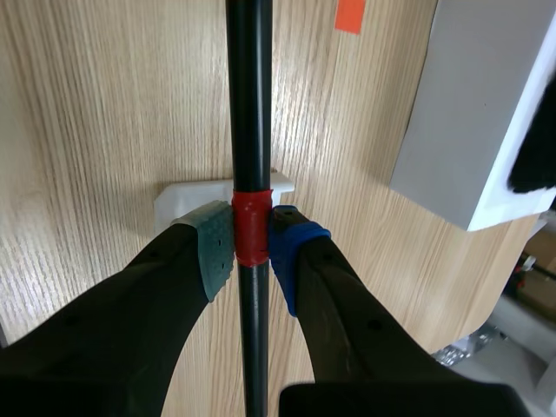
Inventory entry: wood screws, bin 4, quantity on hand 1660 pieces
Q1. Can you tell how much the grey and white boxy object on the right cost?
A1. No, I can't tell its price.

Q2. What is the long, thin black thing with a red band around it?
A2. A black rod or pole

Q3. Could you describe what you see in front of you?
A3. My gripper's fingers, one with a teal covering and one with blue, are at a red band on a black rod. Beneath is a light wood-grain surface with a white piece behind the rod and a small orange-red patch near the top. A grey and white boxy object with something black on it is at the right.

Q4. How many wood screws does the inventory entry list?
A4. 1660 pieces

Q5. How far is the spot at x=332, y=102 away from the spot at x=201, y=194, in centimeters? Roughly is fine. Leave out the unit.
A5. 10

